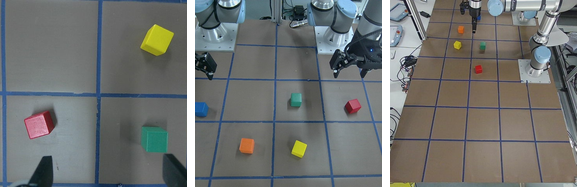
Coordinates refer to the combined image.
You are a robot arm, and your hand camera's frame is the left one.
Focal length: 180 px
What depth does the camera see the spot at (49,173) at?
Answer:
13.5 centimeters
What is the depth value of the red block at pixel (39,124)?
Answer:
41.4 centimeters
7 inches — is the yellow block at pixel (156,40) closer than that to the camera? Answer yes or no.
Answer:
No
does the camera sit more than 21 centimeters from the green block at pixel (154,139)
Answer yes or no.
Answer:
Yes
